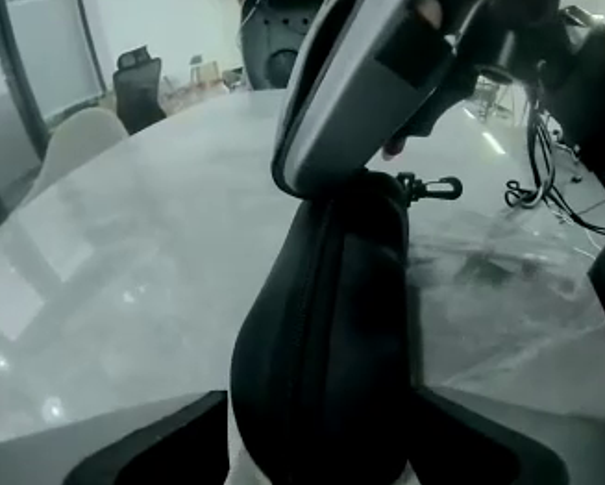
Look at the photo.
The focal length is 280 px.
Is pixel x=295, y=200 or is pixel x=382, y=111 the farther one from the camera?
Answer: Pixel x=295, y=200
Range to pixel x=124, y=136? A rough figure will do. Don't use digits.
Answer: Sixty-six centimetres
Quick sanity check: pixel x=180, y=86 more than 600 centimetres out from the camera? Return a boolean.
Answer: False
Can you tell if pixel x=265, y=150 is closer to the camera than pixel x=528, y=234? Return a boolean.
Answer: False
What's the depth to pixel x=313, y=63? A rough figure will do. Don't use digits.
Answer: Twelve centimetres
